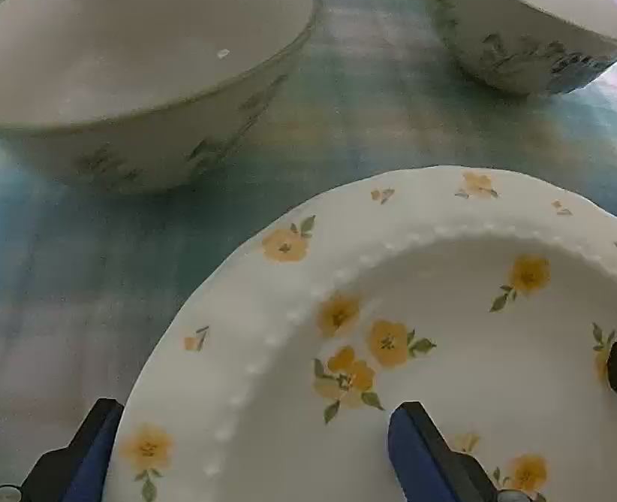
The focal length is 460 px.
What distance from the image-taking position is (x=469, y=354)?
0.435 ft

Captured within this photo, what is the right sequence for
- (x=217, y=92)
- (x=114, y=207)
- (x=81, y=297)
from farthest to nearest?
(x=114, y=207)
(x=81, y=297)
(x=217, y=92)

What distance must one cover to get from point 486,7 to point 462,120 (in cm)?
6.3

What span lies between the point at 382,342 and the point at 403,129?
11.3cm

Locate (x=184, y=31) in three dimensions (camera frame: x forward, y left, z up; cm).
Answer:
(16.7, 4.8, 9.0)

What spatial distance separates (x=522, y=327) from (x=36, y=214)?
0.607ft

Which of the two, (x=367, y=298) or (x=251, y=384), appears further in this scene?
(x=367, y=298)

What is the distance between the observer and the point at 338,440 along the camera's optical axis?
0.116 metres

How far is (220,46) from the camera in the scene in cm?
16.6

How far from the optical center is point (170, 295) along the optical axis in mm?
150

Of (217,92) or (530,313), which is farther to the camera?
(530,313)

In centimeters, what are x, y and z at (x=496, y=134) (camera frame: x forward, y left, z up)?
(20.9, -9.3, 5.8)

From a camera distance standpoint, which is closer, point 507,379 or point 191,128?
point 191,128

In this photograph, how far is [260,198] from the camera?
0.175m

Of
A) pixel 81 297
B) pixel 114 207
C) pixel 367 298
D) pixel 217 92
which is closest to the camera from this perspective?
pixel 217 92

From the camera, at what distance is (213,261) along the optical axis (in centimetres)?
15.8

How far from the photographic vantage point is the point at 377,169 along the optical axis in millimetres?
188

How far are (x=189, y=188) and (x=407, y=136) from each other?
0.098 m

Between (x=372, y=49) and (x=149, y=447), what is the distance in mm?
225

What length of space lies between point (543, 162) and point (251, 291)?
16.7 cm

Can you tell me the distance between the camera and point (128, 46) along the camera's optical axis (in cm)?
16.6

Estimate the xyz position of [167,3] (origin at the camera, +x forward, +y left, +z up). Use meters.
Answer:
(0.162, 0.054, 0.102)

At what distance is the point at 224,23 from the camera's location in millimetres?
161
